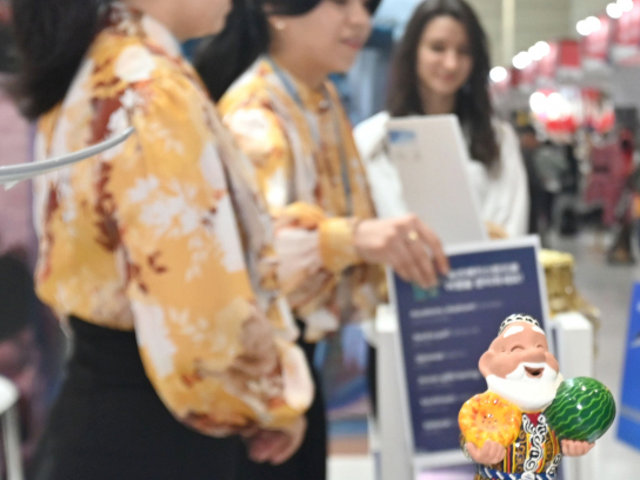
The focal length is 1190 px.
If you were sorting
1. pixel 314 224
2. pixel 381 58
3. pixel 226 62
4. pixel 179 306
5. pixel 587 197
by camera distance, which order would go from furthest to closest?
pixel 587 197 > pixel 381 58 > pixel 226 62 > pixel 314 224 > pixel 179 306

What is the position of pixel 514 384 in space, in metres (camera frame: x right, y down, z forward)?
(0.19, 0.14, 1.14)

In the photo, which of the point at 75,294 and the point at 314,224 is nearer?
the point at 75,294

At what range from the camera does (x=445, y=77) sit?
11.0 ft

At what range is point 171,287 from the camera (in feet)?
5.19

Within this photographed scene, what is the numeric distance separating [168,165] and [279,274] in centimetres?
61

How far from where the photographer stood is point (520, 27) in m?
24.0

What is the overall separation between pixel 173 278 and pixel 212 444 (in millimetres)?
325

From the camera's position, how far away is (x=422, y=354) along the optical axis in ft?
7.58

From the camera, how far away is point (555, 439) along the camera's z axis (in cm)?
116

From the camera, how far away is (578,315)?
2693 millimetres

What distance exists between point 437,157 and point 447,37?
0.96m

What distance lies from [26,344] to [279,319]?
1858 millimetres

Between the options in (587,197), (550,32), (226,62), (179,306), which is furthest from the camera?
(550,32)

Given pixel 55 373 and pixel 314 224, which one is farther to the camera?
pixel 55 373

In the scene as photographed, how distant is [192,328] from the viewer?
1.60 metres

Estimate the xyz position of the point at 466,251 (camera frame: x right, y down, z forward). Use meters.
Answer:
(0.28, 0.02, 2.26)

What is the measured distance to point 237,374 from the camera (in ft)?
5.51

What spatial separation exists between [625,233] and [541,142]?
4639mm

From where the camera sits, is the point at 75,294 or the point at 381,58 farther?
the point at 381,58

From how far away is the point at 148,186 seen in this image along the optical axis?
1.57 m

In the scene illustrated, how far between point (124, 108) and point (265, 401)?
0.47 meters

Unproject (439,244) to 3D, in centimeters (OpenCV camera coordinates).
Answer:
(21, 1, 209)
